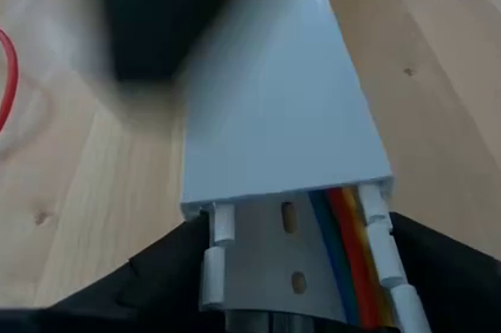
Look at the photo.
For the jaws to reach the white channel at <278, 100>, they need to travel 1 centimeter left, 3 centimeters up and 2 centimeters forward.
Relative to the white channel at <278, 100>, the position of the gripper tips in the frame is lower.
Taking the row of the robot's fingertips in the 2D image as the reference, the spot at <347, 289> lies below it.
